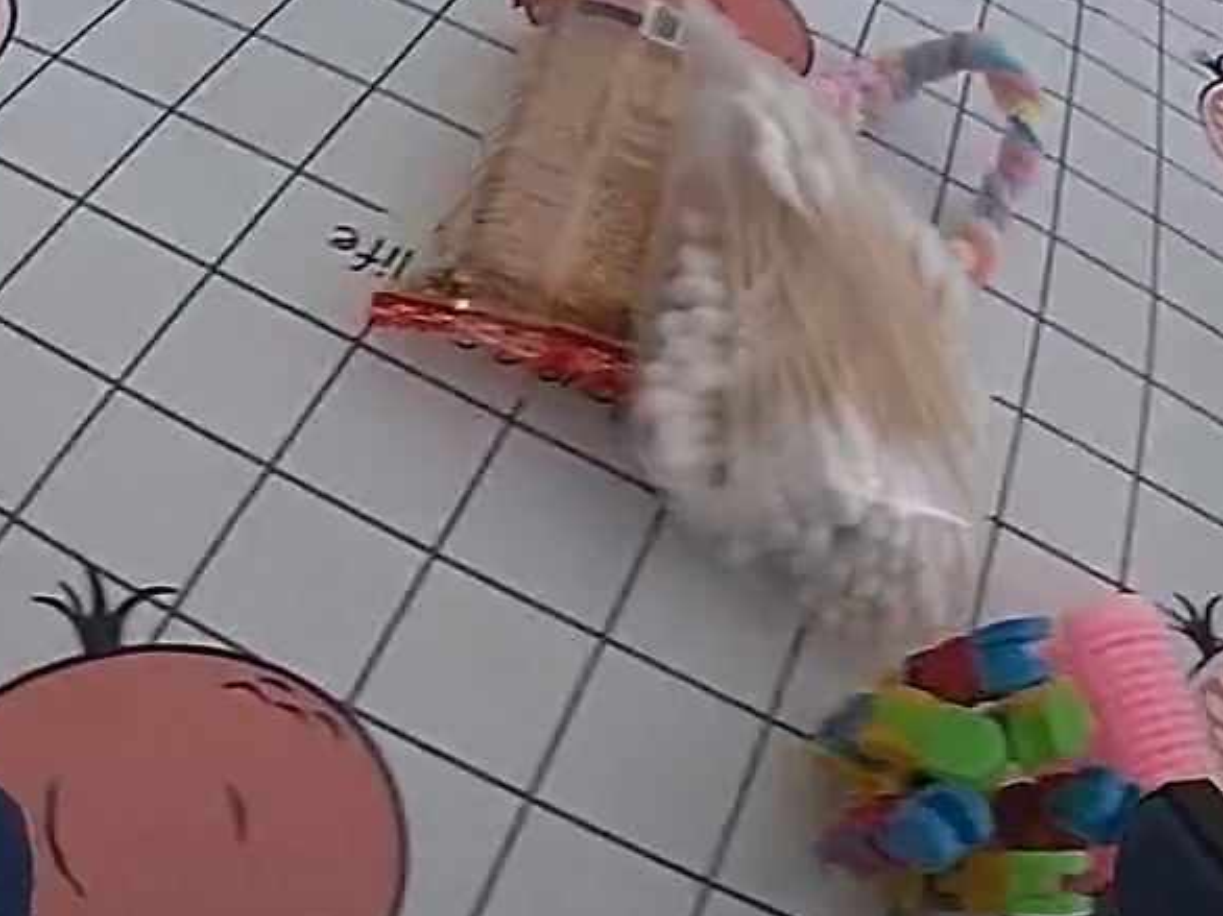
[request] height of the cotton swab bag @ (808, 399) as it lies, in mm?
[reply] 49
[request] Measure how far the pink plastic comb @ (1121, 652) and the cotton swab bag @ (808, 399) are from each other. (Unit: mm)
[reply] 67
